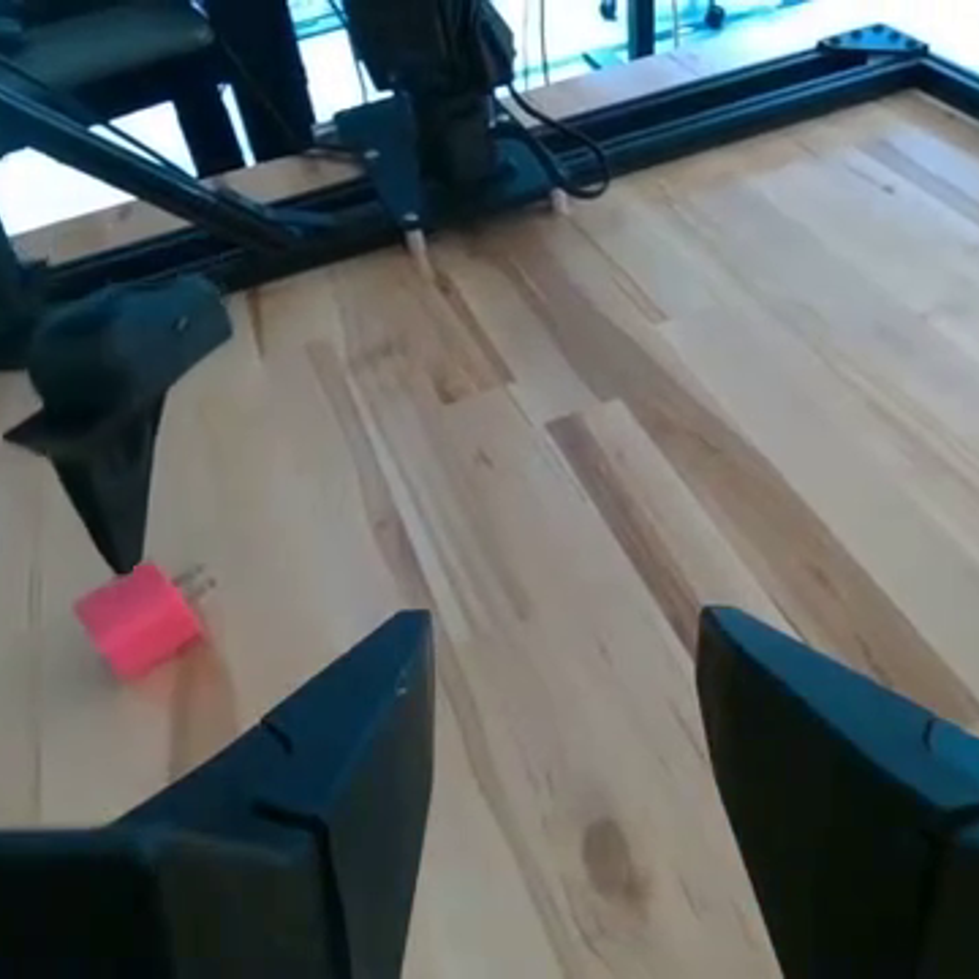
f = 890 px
the red block broader than 10cm
Write 1 for yes and 0 for no. -> 0
Camera distance of the red block? -> Somewhere near 37.7cm.
